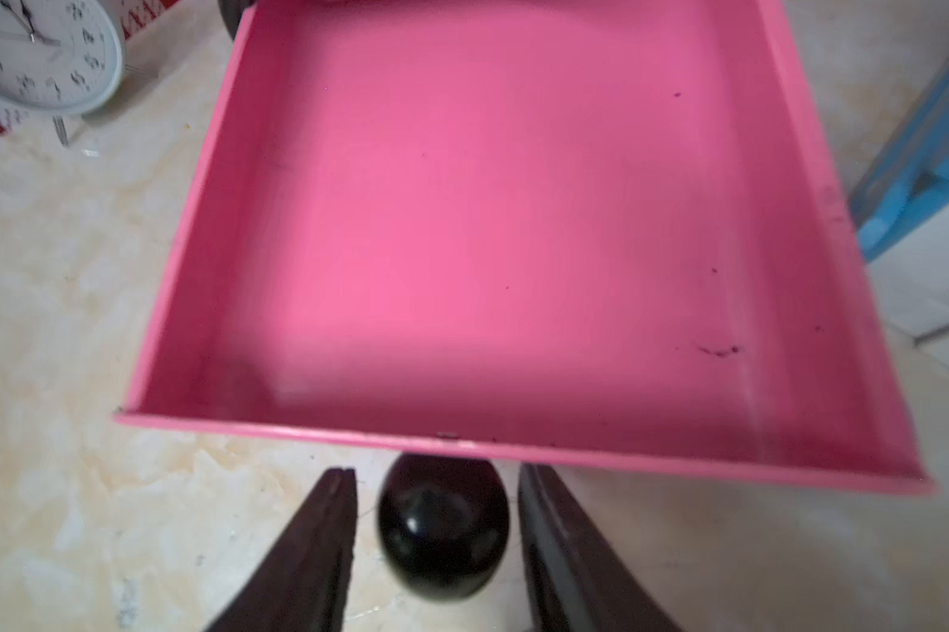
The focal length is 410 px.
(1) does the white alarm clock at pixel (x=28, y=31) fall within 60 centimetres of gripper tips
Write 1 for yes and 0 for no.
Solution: 1
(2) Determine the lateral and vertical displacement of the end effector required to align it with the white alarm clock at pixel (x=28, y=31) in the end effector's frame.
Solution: 29.6 centimetres to the left; 9.9 centimetres up
